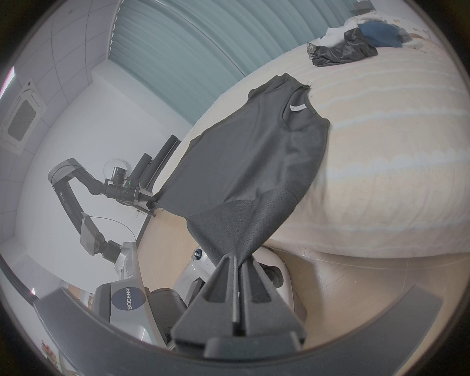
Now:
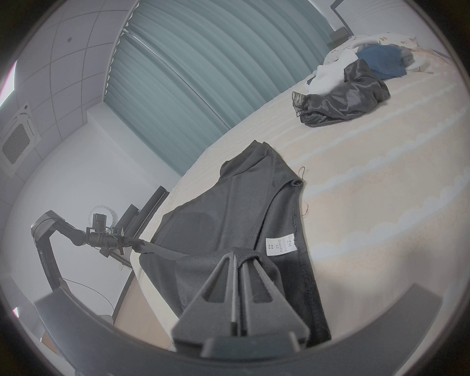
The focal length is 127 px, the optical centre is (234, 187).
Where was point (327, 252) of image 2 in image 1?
[321, 104]
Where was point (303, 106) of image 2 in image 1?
[314, 53]
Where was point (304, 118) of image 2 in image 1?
[315, 60]
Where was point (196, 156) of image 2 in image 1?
[209, 104]
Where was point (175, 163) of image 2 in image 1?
[187, 112]
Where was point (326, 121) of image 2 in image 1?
[329, 63]
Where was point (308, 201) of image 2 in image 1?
[311, 93]
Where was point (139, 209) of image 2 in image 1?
[153, 157]
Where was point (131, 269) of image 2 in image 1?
[147, 213]
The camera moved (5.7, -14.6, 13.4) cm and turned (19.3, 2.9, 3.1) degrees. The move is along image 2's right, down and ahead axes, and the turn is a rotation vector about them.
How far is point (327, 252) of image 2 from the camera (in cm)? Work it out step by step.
Match in image 1: (321, 104)
Lens distortion: too large to triangulate
Depth by eye ~ 8.9 cm
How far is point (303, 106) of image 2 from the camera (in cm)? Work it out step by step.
Match in image 1: (314, 53)
Lens distortion: too large to triangulate
Depth by eye ~ 24.3 cm
